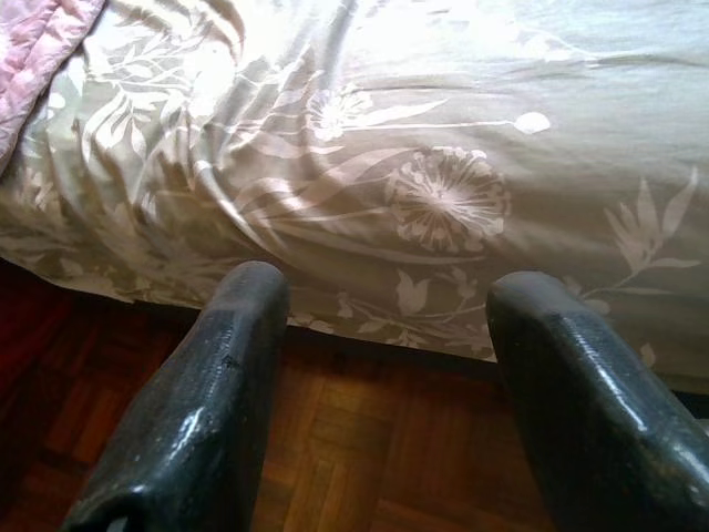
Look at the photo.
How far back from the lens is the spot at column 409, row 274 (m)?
Approx. 0.360 metres
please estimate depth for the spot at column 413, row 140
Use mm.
Approx. 329 millimetres
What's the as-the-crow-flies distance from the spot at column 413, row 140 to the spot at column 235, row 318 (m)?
Approx. 0.283 metres
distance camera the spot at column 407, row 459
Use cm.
Approx. 63.7 centimetres
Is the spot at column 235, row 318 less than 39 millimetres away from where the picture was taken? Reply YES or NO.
NO
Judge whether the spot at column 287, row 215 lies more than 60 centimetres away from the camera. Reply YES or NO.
NO
